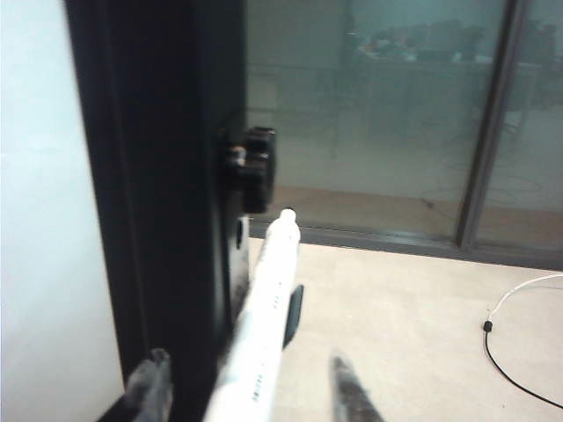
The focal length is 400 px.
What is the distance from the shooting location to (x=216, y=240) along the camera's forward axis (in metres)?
0.100

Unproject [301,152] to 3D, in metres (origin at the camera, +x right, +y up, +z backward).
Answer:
(0.064, 0.249, -1.737)

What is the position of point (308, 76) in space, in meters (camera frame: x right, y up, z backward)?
(0.087, 0.530, -1.596)

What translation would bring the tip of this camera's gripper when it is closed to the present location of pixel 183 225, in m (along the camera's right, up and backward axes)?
(-0.016, 0.033, -0.001)

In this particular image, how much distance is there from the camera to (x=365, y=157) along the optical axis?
1.723 metres

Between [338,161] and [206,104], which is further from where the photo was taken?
[338,161]

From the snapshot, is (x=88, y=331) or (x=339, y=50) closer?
(x=88, y=331)

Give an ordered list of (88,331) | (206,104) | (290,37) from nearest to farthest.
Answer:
1. (206,104)
2. (88,331)
3. (290,37)

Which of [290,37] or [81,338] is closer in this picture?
[81,338]

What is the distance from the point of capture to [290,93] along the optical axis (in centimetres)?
163.3

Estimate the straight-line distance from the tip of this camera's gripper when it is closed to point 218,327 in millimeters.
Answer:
18

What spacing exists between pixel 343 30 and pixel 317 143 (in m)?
0.449

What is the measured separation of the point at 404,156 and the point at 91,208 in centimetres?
170.5

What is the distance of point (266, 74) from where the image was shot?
160.9 cm

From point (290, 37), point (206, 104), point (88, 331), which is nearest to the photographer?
point (206, 104)

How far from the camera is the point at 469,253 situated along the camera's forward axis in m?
1.854

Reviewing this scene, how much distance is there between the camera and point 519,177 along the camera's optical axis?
5.578 feet

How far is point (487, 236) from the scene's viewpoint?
1.846m

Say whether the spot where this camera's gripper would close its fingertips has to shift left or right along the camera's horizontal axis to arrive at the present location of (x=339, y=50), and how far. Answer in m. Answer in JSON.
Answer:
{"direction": "right", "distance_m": 0.211}

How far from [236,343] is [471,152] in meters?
1.774

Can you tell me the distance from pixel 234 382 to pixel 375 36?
161.3 cm

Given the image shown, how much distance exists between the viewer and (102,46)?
84mm

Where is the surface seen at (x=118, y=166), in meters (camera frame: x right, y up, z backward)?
(-0.040, 0.010, -0.095)

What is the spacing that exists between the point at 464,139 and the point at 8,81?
177.0cm

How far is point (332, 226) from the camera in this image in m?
1.887

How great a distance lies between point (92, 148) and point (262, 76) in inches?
63.07
